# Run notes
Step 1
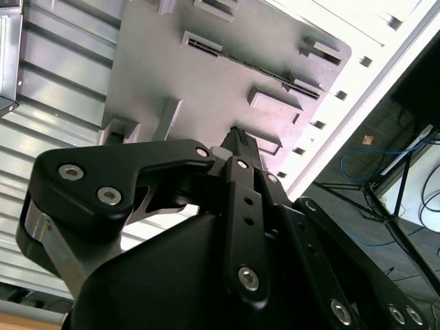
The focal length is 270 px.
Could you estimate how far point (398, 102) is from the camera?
44.6 inches
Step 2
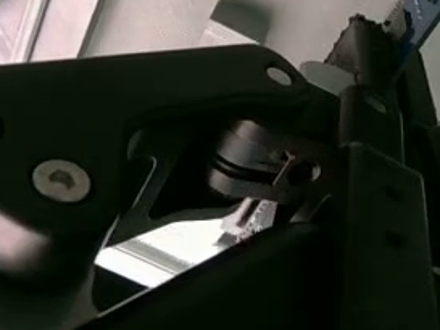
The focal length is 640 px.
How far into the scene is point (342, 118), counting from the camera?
4.5 inches
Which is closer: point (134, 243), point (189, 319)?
point (189, 319)
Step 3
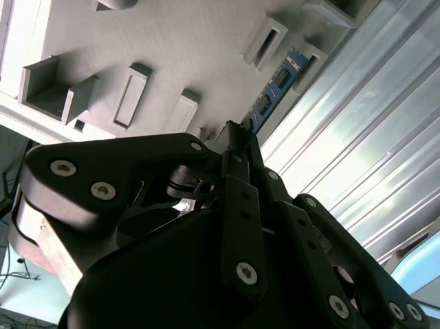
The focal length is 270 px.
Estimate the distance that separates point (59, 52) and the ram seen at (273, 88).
7.4 inches
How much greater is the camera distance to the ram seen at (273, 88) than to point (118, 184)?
2.6 inches
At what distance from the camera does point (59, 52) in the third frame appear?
8.8 inches
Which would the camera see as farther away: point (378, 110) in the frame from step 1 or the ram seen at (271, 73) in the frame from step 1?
point (378, 110) in the frame from step 1
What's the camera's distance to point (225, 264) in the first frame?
2.7 inches
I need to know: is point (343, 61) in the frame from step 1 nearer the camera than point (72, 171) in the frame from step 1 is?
no
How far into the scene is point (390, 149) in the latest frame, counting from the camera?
10.6 inches
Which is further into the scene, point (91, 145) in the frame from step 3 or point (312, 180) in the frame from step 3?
point (312, 180) in the frame from step 3
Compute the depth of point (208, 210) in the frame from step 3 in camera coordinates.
3.6 inches
